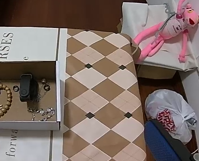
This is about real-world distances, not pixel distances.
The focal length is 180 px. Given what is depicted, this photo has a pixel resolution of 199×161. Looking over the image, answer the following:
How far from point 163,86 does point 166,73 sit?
3.90 inches

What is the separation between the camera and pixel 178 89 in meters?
0.92

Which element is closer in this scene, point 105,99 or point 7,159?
point 7,159

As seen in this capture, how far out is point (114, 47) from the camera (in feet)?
1.49

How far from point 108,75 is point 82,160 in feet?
0.66

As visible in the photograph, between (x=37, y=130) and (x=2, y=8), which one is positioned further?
(x=2, y=8)

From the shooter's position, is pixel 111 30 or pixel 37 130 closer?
pixel 37 130

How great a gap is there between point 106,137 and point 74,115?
0.08 m

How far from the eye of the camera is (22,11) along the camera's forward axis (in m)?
1.06

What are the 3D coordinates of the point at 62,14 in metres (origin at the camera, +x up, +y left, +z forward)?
(0.448, 0.246, 1.108)

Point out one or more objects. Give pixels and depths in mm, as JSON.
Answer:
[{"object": "black case", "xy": [26, 87], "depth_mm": 300}, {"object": "plastic bag", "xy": [169, 114], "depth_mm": 698}, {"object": "table", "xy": [100, 132], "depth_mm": 343}, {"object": "pink plush toy", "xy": [171, 30], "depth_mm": 796}]

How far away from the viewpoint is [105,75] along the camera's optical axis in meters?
0.41

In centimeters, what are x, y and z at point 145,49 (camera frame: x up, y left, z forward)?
(14.1, -21.5, 78.2)

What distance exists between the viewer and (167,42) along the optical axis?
86.4 centimetres

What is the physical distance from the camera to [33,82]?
0.33 m

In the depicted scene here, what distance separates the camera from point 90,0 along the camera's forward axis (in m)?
1.24

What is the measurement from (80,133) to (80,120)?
28 millimetres

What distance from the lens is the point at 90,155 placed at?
0.32 m
